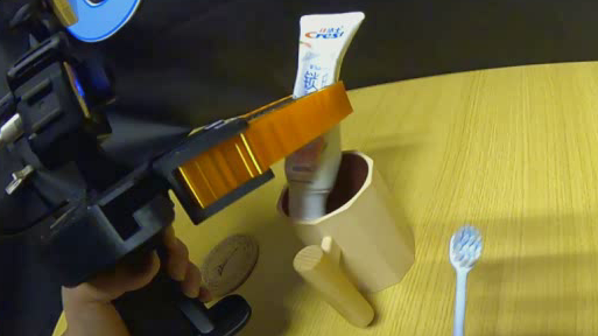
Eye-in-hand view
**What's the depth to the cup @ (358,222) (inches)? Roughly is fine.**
Roughly 9 in

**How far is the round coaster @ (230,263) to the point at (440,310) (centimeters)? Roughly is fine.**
Roughly 26 cm

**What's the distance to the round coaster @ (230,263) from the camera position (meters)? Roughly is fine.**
Roughly 0.42 m

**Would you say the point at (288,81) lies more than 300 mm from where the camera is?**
Yes

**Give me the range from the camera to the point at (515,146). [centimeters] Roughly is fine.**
Roughly 33 cm

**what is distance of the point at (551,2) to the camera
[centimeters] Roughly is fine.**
Roughly 33 cm

